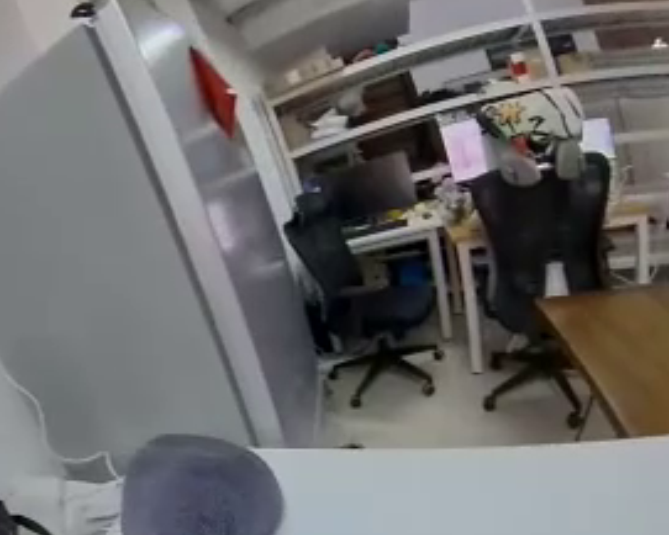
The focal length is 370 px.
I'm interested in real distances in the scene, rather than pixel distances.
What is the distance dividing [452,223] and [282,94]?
1.509 metres

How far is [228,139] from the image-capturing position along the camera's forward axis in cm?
70.3

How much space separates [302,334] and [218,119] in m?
0.528

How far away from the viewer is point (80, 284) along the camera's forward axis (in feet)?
1.663

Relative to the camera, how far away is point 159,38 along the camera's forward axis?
513 mm

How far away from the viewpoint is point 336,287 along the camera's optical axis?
7.087 ft

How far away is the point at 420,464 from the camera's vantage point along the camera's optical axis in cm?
18.2

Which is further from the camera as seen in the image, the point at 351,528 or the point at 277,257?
the point at 277,257

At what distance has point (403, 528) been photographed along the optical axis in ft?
0.474

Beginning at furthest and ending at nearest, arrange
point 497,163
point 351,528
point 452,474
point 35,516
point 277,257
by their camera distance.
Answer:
point 497,163
point 277,257
point 35,516
point 452,474
point 351,528

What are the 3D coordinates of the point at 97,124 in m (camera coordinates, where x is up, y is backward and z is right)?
(0.220, -0.454, -0.304)

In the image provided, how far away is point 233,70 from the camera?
8.744 ft

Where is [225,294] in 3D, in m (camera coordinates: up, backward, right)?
(-0.034, -0.506, -0.146)

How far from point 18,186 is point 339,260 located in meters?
1.908

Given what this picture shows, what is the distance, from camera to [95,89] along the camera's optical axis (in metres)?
0.444

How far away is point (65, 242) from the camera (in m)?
0.490

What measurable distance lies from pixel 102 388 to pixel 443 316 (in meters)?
2.293

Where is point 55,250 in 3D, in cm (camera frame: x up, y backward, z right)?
(5.3, -49.2, -43.1)

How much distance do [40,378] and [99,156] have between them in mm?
459

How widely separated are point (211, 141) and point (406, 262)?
2.244 metres

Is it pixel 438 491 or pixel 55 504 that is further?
pixel 55 504

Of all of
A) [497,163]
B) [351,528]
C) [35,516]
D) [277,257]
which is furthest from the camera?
[497,163]
